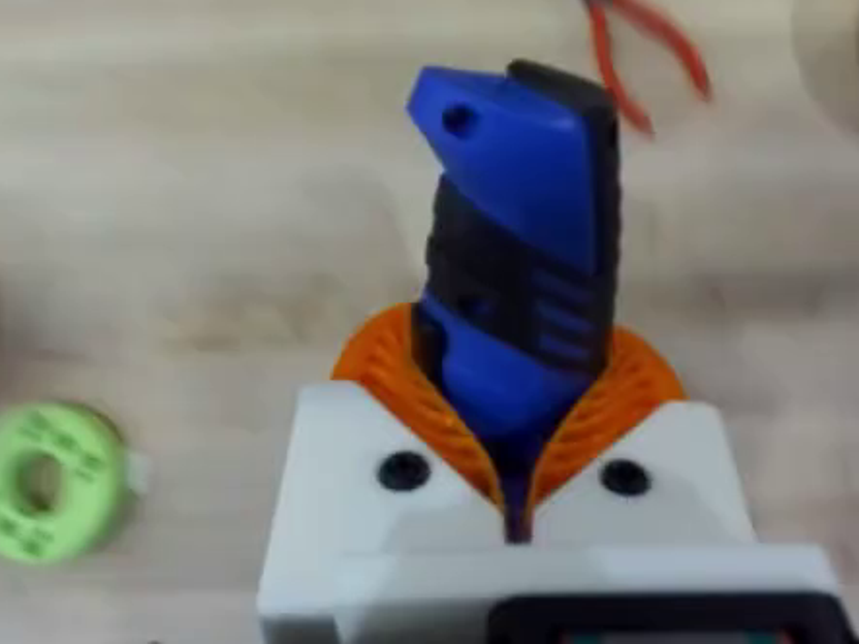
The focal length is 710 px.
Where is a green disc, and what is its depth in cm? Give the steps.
Pixel: (43, 483)
Edge pixels: (45, 402), (45, 563)
Span in pixels = 563 - 402 = 161 px
Physical span ≈ 9.1 cm
Distance = focal length · physical span / span in pixels = 710 · 9.1 / 161 = 40.1 cm
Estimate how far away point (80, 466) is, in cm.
40.9
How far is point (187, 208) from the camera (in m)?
0.443
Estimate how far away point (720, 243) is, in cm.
43.5
